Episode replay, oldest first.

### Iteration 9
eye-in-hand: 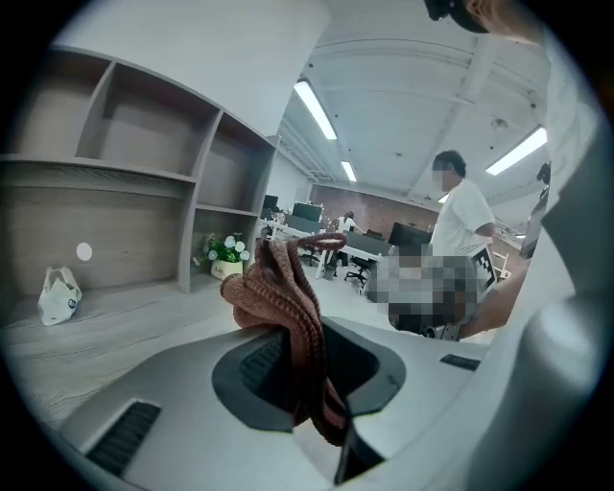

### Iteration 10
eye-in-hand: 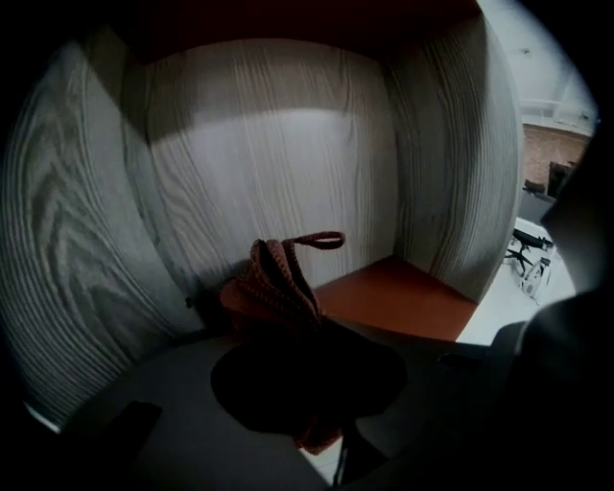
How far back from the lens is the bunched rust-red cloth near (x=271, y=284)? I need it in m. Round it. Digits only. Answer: 0.1
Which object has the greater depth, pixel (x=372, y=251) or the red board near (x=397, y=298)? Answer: pixel (x=372, y=251)
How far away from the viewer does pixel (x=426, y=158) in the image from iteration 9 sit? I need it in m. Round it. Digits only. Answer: 2.2
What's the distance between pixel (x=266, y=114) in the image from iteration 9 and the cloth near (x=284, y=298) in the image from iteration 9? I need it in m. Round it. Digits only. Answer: 0.8
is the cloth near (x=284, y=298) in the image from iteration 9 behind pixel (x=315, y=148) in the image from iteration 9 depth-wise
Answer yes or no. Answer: No.
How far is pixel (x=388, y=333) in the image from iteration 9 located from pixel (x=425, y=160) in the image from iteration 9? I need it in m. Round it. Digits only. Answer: 3.7
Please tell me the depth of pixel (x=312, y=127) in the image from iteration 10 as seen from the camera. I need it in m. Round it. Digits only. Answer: 0.1
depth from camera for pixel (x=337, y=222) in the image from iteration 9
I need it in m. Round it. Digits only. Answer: 2.9
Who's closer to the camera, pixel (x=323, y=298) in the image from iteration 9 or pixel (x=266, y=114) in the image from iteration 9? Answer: pixel (x=266, y=114) in the image from iteration 9
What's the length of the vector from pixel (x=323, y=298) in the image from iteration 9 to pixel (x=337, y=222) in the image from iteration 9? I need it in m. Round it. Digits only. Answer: 1.6
